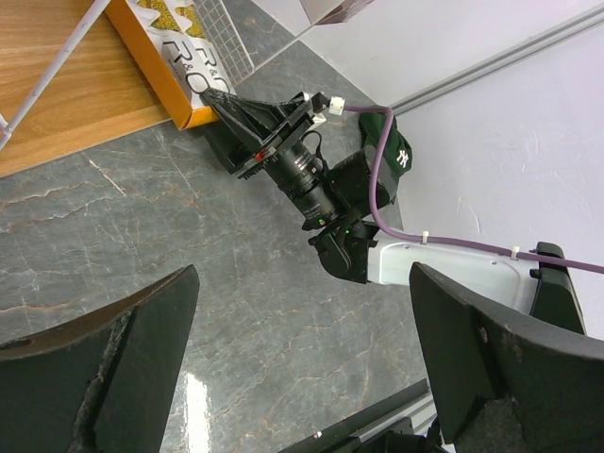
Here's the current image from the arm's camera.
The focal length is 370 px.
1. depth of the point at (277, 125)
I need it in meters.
0.419 meters
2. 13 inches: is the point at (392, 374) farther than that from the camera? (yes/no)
yes
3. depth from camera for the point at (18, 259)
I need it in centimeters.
28.7 centimeters
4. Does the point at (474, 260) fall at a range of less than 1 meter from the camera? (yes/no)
yes
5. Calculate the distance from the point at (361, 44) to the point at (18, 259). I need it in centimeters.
73.7 centimeters
